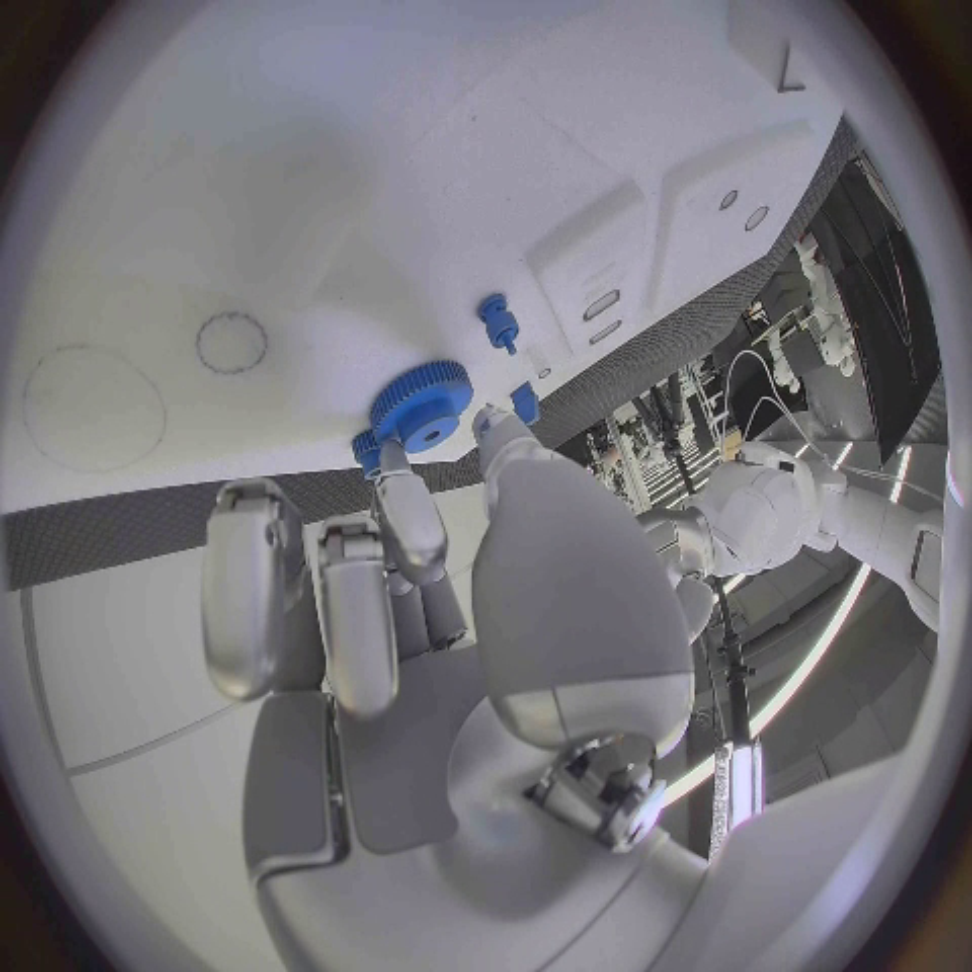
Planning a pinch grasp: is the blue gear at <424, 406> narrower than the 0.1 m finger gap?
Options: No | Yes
Yes
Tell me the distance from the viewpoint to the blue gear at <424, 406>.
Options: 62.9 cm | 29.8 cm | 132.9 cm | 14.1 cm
14.1 cm
